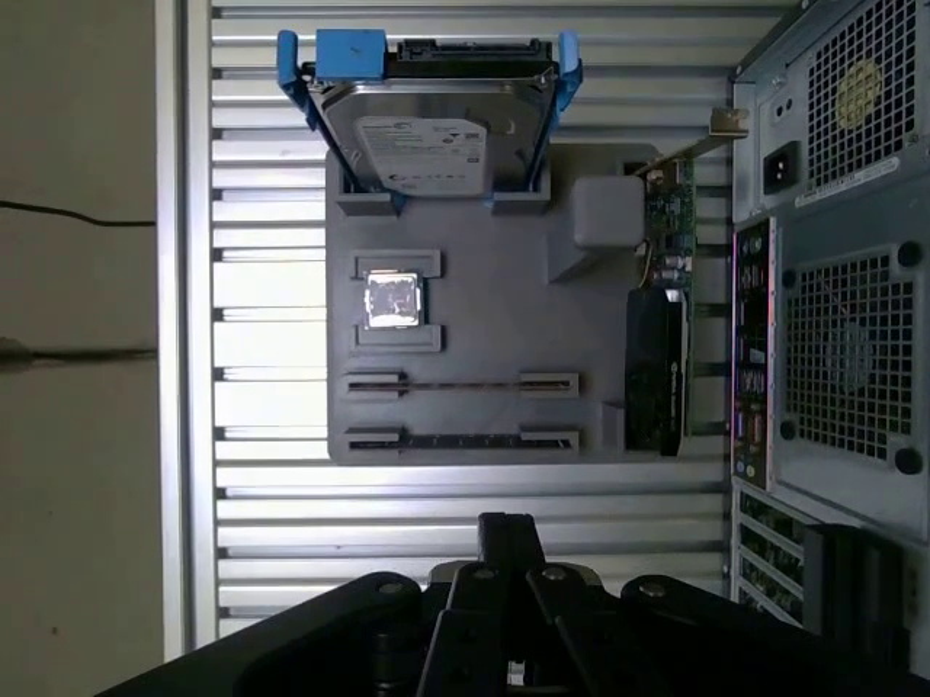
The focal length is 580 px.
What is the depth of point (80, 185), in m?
1.180
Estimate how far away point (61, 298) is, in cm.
118.6
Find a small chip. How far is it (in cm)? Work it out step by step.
Location: (393, 291)
Edges: (365, 300), (422, 300)
Span in the image = 422 - 365 = 57 px
True span: about 3.5 cm
Distance from the camera = focal length * true span / span in the image = 580 * 3.5 / 57 = 35.6 cm
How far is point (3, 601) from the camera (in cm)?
121.7
